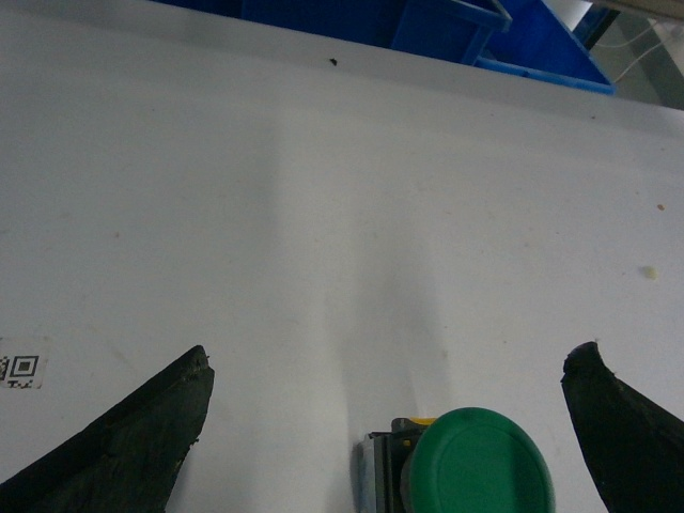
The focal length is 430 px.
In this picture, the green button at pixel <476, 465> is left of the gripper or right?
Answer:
Going by the photo, right.
